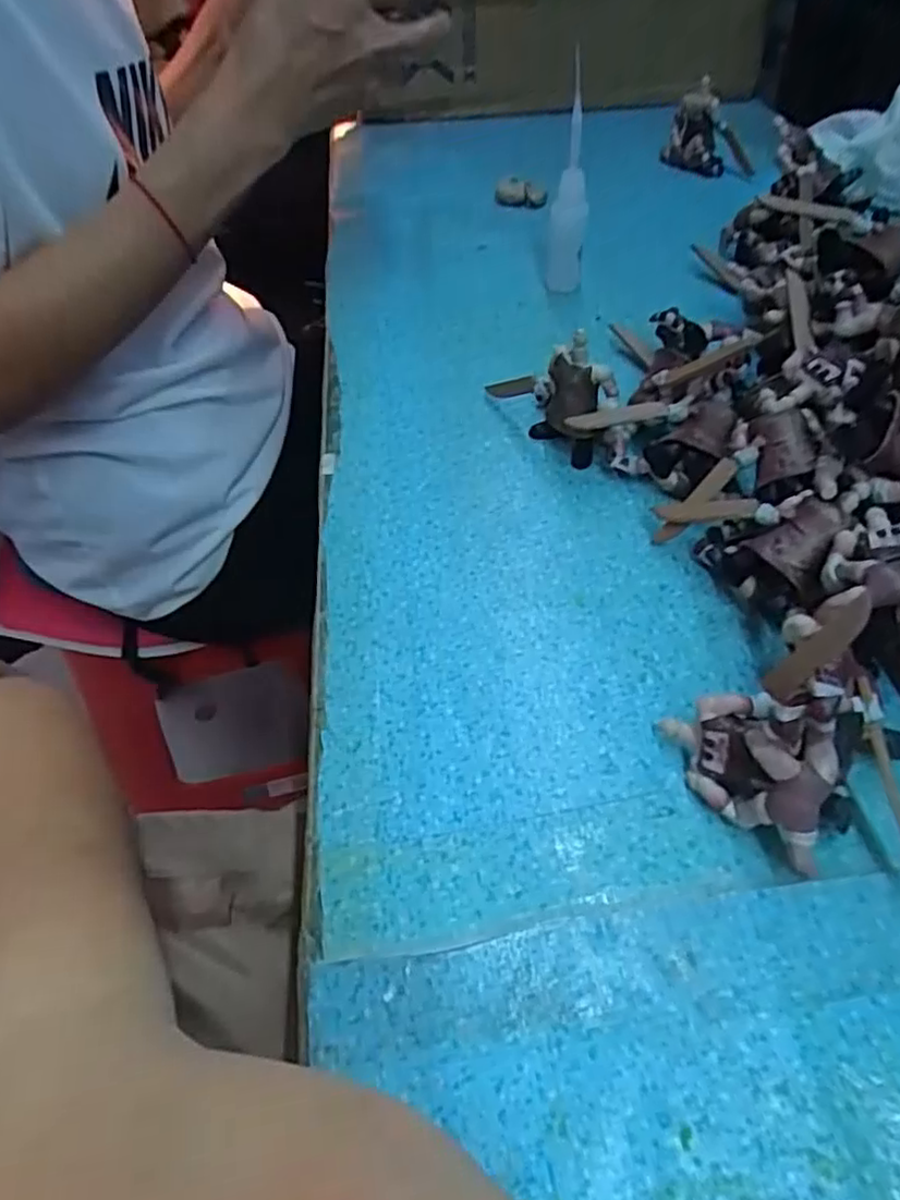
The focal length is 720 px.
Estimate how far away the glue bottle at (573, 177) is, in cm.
42.3
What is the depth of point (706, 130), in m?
0.52
